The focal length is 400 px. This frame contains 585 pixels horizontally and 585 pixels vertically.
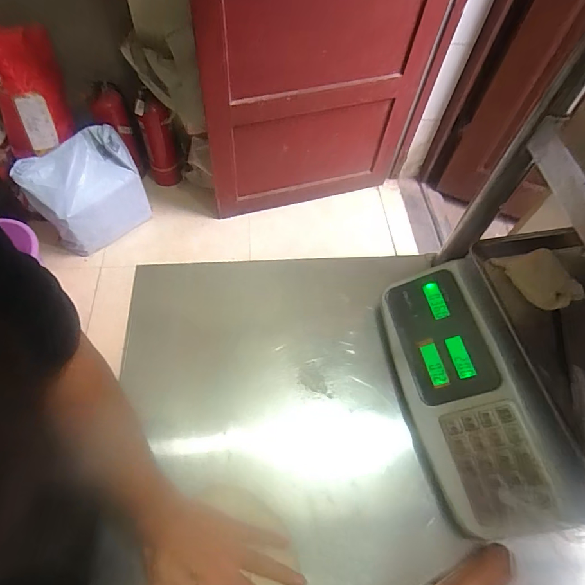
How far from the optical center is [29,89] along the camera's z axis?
129.6 cm

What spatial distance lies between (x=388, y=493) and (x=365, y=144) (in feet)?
4.524

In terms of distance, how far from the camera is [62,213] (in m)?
1.352

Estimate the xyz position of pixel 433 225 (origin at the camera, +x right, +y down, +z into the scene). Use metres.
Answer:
(0.610, -0.299, 1.794)

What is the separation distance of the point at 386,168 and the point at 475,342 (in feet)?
4.442

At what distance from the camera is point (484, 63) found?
137.2 cm

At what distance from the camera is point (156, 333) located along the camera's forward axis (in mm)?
582

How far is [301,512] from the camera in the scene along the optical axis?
49.5 cm

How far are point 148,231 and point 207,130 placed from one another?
1.618ft

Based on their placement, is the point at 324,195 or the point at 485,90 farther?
the point at 324,195

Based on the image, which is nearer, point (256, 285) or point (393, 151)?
point (256, 285)

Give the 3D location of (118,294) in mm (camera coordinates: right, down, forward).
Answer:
(-731, 4, 1619)

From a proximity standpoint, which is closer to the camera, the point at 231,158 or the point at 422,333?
the point at 422,333

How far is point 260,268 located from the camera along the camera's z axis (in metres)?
0.660

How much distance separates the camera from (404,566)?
0.467 meters

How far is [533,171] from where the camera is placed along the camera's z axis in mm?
478

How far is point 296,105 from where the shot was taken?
4.294 feet

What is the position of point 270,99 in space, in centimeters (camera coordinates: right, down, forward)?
(-7.7, -63.2, 128.3)

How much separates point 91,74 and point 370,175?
1.159 metres

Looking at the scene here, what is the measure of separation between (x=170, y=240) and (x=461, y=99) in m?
1.234

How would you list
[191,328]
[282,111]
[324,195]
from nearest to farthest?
[191,328] → [282,111] → [324,195]

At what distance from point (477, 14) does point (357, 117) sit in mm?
448

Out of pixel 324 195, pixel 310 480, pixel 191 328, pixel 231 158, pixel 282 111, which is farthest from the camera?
pixel 324 195
